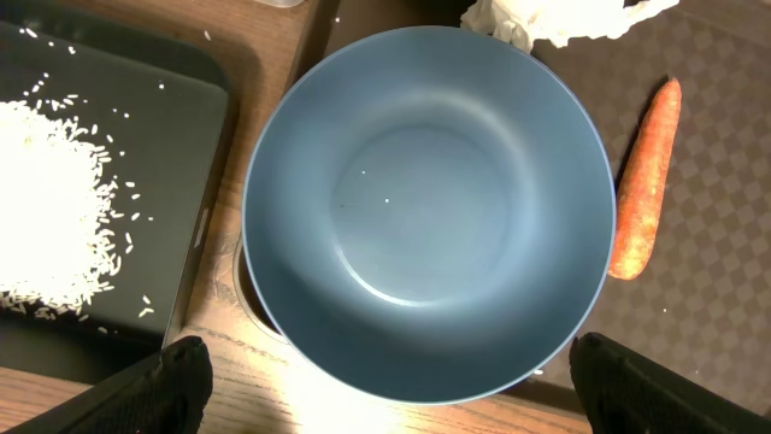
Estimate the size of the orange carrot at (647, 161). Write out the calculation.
Physical size ≈ 12.6 cm
Opposite edges: (625, 279), (661, 89)
Apparent size = √((661 − 625)² + (279 − 89)²) = 193 px
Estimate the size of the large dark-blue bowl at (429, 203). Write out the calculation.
Physical size ≈ 20.1 cm
Opposite edges: (346, 382), (513, 48)
Apparent size = √((513 − 346)² + (382 − 48)²) = 373 px
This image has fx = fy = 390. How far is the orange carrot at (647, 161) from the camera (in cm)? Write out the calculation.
Distance from the camera = focal length × physical size ÷ apparent size = 390 × 12.6 ÷ 193 = 25.5 cm
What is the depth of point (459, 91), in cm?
23.8
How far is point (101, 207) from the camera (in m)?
0.234
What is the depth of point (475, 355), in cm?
23.4
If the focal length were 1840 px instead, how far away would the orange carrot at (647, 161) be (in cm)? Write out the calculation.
Distance from the camera = focal length × physical size ÷ apparent size = 1840 × 12.6 ÷ 193 = 120.1 cm
